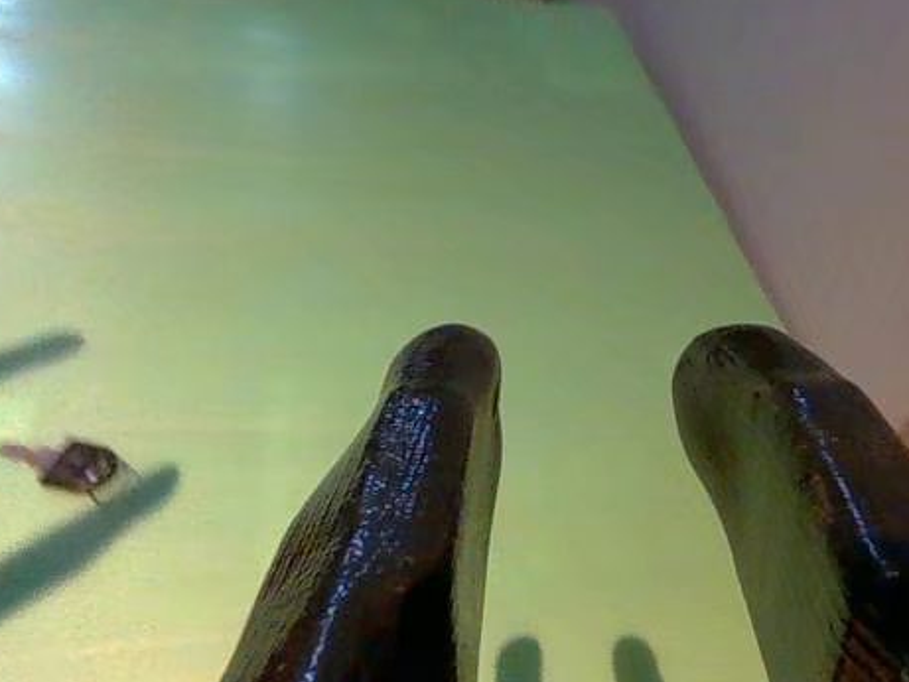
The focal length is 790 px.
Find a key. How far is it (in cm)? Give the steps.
Location: (77, 466)
Edges: (1, 446), (113, 478)
Span in pixels = sqrt((113 - 1)^2 + (478 - 446)^2) = 116 px
True span: about 4.0 cm
Depth = focal length * true span / span in pixels = 790 * 4.0 / 116 = 27.2 cm
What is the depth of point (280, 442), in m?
0.289
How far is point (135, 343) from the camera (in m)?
0.307
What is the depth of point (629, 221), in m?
0.432
